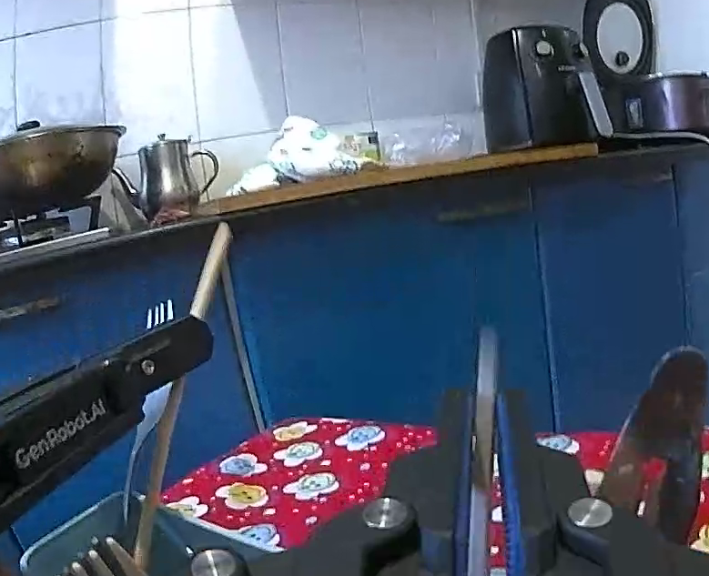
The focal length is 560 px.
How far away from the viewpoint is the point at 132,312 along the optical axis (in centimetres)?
61.9

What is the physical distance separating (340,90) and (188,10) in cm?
39.4

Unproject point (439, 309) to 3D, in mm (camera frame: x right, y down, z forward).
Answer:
(117, 31, 771)

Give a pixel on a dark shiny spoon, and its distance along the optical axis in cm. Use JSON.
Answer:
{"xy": [662, 431], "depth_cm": 9.2}

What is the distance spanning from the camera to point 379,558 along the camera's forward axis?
75 millimetres

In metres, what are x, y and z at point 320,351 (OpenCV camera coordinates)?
(-0.044, 0.081, 0.711)

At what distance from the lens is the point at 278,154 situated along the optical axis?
2.547 feet

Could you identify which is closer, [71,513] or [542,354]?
[71,513]

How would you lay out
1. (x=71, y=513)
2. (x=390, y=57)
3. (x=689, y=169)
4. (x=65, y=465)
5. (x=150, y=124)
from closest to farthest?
(x=65, y=465) → (x=71, y=513) → (x=689, y=169) → (x=150, y=124) → (x=390, y=57)

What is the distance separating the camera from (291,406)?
0.703m

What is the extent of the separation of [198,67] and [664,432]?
1176 millimetres

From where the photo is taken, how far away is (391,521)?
0.079 meters

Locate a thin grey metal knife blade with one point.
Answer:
(485, 414)

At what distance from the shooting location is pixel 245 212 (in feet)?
2.127

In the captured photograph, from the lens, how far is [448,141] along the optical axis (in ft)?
3.334

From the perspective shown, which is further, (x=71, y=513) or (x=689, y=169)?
(x=689, y=169)

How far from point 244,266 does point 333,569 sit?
0.611 metres

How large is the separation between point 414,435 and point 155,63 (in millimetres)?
964

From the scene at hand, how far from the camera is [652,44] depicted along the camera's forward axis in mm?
1263
